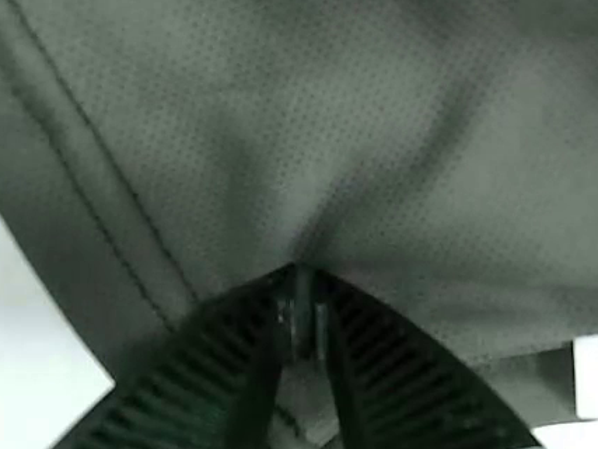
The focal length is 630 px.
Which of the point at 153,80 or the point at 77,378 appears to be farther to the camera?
the point at 77,378

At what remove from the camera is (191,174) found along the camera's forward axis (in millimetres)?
112

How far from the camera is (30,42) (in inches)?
4.07

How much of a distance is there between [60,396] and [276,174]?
71 millimetres

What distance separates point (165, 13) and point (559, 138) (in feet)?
0.230

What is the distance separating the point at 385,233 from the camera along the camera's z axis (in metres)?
0.114

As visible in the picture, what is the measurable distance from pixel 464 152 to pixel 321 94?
0.026 metres

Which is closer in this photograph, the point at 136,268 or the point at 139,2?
the point at 139,2

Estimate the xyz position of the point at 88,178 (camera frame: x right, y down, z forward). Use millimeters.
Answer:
(-37, -8, 113)

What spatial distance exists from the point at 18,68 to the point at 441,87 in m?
0.069

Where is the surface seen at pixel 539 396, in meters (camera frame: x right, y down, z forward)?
(0.054, 0.038, 0.140)

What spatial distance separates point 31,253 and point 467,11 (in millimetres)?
88

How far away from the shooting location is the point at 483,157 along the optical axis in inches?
4.24

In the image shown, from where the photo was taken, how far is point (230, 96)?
0.105 m

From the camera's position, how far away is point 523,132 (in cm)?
10.7

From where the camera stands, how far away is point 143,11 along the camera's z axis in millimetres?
99

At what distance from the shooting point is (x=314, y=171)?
0.108 meters

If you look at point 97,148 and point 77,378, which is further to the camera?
point 77,378

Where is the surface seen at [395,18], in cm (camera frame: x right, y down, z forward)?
(1.6, -3.3, 10.0)

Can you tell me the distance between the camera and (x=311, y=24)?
0.100 meters

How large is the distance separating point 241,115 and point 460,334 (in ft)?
0.205
